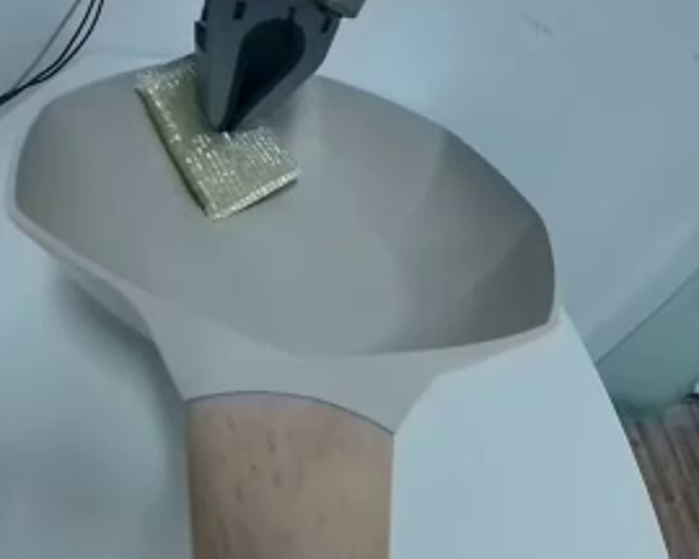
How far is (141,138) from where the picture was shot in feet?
0.849

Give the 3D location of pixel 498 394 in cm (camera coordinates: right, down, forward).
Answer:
(9.8, 7.0, 24.0)

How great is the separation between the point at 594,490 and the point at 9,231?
1.421 feet

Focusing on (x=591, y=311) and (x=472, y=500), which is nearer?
(x=472, y=500)

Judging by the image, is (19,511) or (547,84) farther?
(547,84)

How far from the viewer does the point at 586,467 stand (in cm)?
22.0

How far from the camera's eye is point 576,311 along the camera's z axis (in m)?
1.174

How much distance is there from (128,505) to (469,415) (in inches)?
7.47

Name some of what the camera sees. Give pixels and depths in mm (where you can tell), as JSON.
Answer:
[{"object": "glittery gold-green scrubber", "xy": [216, 151], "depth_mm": 281}, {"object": "cream pan", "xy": [363, 273]}]

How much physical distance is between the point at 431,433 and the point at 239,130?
252 millimetres

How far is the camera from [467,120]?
76.7cm

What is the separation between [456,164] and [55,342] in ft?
1.008

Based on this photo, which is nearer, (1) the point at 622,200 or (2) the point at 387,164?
(2) the point at 387,164

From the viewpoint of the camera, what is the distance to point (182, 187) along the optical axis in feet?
0.877

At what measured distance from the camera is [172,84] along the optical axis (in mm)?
273

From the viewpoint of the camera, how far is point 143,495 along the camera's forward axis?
13.0 centimetres

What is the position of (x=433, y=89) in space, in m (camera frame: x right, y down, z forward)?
(0.154, -0.351, 0.725)

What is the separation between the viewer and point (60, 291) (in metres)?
0.198
